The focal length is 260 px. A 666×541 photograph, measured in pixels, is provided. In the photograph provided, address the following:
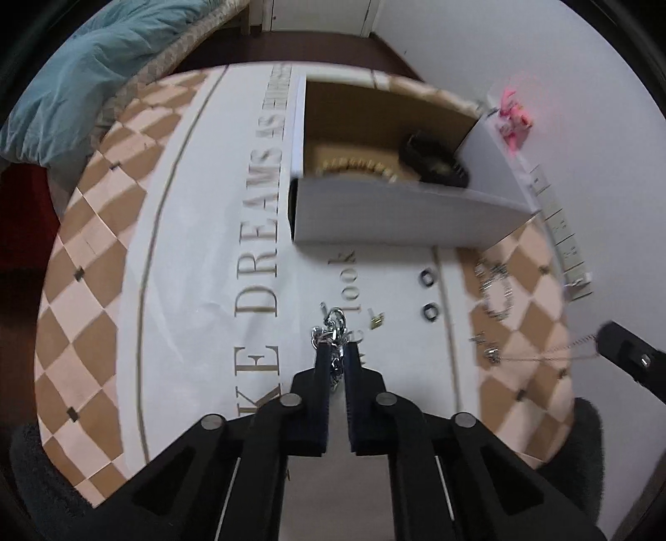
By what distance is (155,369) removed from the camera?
5.16 inches

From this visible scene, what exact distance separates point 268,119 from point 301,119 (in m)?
0.13

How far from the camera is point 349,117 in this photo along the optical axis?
0.20m

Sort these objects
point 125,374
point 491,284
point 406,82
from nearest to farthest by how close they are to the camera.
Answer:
point 125,374 < point 491,284 < point 406,82

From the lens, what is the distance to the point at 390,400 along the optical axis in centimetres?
7.8

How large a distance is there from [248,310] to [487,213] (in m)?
0.17

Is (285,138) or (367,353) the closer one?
(367,353)

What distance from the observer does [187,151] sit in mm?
192

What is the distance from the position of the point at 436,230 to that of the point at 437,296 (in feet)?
0.17

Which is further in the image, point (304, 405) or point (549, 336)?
point (549, 336)

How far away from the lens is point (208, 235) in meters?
0.17

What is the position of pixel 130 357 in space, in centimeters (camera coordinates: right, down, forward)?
(-14.2, 5.1, 12.9)

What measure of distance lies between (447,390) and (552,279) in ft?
0.67

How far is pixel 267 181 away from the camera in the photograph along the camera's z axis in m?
0.19

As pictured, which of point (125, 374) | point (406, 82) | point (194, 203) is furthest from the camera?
point (406, 82)

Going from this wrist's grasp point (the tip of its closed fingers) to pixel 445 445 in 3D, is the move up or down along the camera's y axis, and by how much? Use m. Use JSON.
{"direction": "down", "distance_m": 0.017}

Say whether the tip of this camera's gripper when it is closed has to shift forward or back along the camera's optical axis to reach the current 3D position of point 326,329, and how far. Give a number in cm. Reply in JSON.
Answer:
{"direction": "forward", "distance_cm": 3.2}

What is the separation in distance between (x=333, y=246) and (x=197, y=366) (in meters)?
0.12

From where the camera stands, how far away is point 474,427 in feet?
0.20

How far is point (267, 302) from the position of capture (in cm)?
16.1

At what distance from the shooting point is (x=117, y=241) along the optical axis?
152mm

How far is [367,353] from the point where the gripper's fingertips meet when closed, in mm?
40

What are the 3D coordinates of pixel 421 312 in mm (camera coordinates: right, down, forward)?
(63, 21, 179)

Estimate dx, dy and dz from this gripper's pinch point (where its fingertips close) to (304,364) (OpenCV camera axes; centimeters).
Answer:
(-1.9, 1.6, 2.2)

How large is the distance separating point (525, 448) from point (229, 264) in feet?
1.00

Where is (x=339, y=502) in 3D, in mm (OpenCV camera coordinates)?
(3, 145, 123)

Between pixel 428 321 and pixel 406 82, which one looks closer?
pixel 428 321
